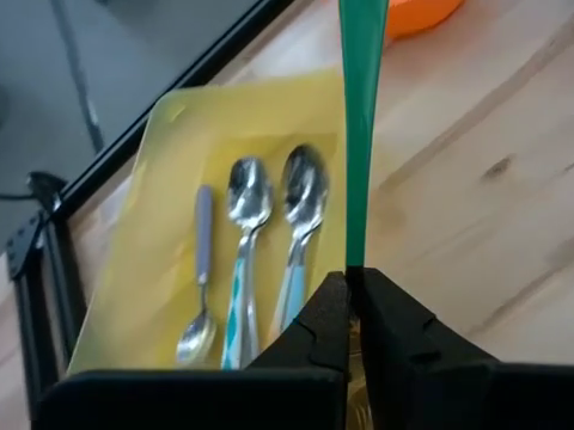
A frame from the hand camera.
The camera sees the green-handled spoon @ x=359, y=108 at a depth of 9.1 centimeters.
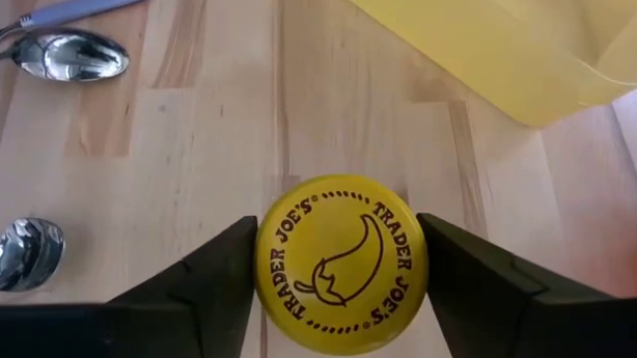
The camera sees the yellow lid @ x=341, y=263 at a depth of 9.0 centimeters.
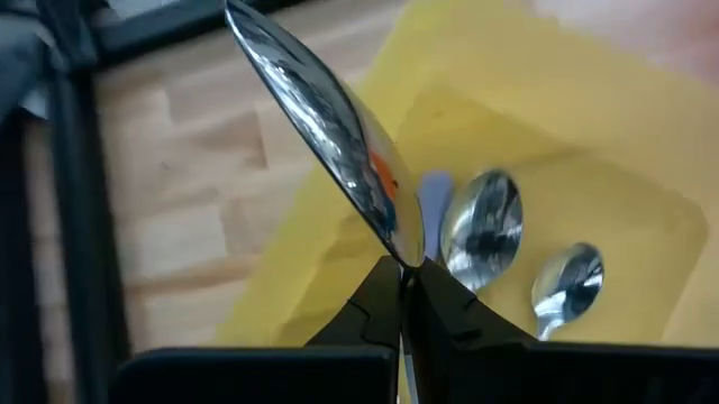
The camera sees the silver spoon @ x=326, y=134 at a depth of 8.4 centimeters.
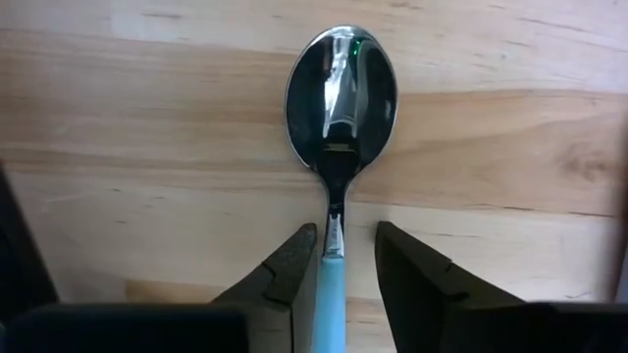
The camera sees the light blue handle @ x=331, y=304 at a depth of 10.0 centimeters.
